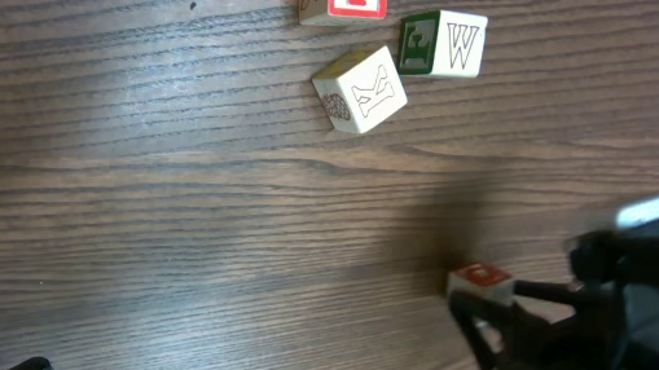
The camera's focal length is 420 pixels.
<question>Trimming the picture from its left side, which would disappear sooner: the red-and-white block located at (x=479, y=278) or the small cube located at (x=359, y=86)? Return JSON.</question>
<answer>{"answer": "the small cube"}</answer>
<question>If a tool sweeps the small cube located at (x=359, y=86) rightward in the camera image, does the small cube located at (x=359, y=86) get closer to the red-and-white block located at (x=479, y=278)? Return JSON.</question>
<answer>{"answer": "yes"}</answer>
<question>If this photo were turned upside down, which would then appear lower in it: the small cube located at (x=359, y=86) or the red-and-white block located at (x=479, y=278)? Return JSON.</question>
<answer>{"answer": "the small cube"}</answer>
